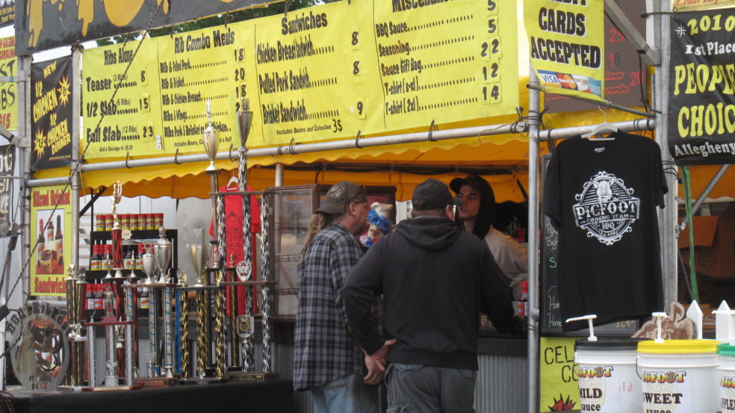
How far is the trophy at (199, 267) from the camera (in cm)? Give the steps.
Edge pixels: (197, 244), (199, 285)
Real size ≈ 28.9 cm
Size in the image = √((199 − 197)² + (285 − 244)²) = 41 px
Focal length ≈ 2340 px
Depth = focal length × real size ÷ size in the image = 2340 × 28.9 ÷ 41 = 1649.4 cm
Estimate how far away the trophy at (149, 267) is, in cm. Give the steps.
Edge pixels: (147, 251), (150, 283)
Real size ≈ 23.2 cm
Size in the image = √((150 − 147)² + (283 − 251)²) = 32 px
Depth = focal length × real size ÷ size in the image = 2340 × 23.2 ÷ 32 = 1696.5 cm
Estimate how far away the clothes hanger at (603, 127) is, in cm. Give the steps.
Edge pixels: (609, 103), (581, 137)
Real size ≈ 24.3 cm
Size in the image = √((609 − 581)² + (137 − 103)²) = 44 px
Depth = focal length × real size ÷ size in the image = 2340 × 24.3 ÷ 44 = 1292.3 cm
